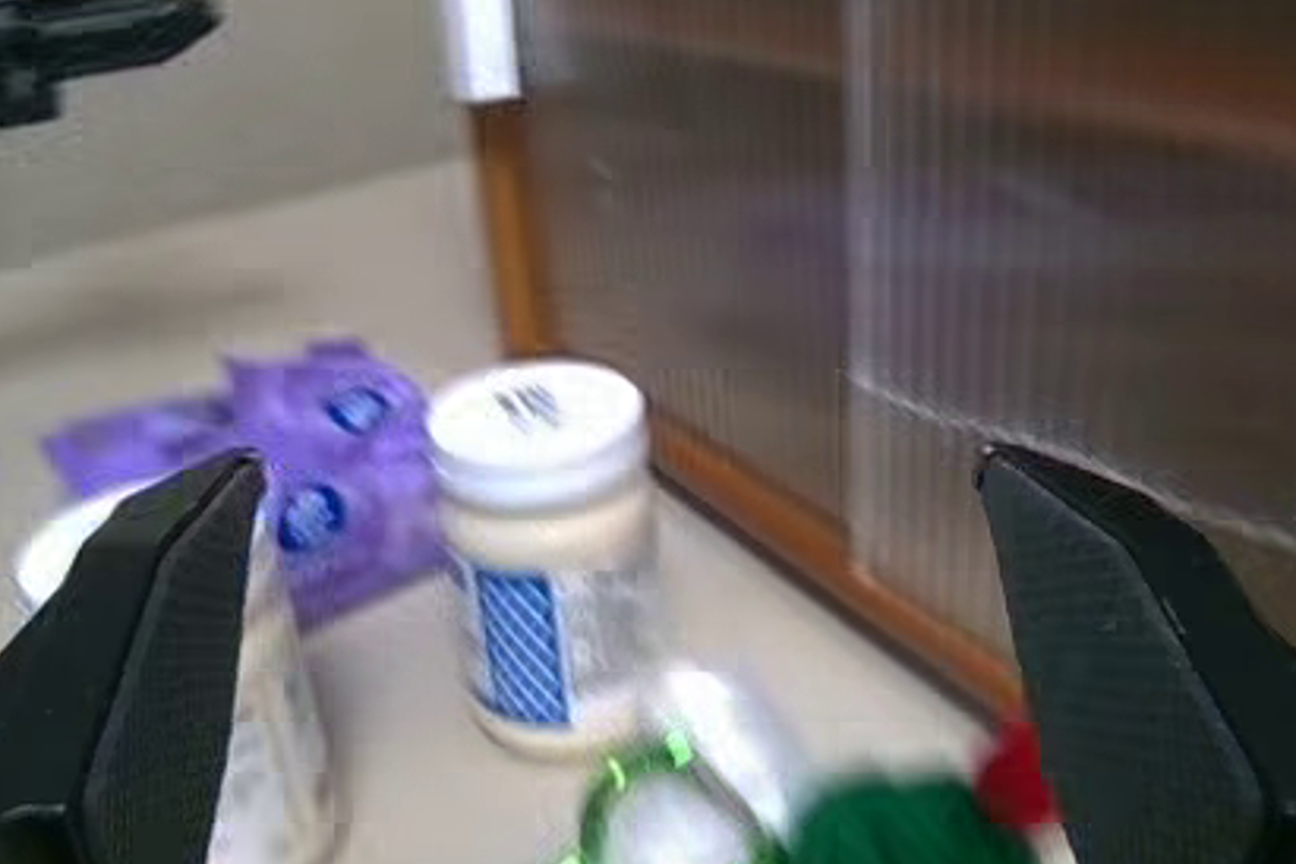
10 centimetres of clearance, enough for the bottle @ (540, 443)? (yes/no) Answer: yes
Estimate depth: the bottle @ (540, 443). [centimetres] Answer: Its depth is about 29.6 centimetres.
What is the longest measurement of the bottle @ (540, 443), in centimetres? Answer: Looks like 10.2 centimetres.
